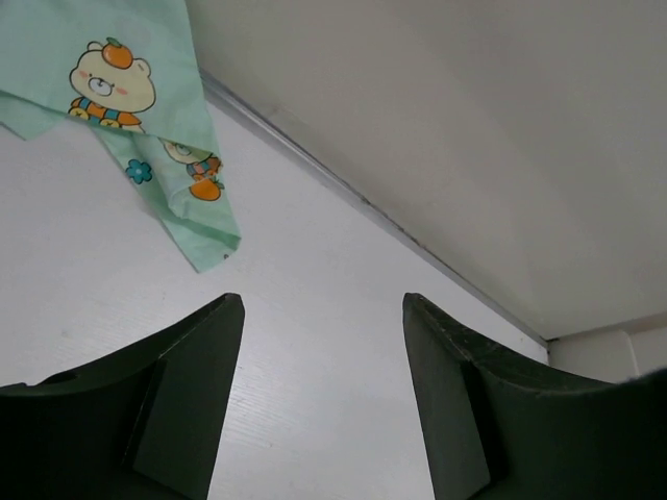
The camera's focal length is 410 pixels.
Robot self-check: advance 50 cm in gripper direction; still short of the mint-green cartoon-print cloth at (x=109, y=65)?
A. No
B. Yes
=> A
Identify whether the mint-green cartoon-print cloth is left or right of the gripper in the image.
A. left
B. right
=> A
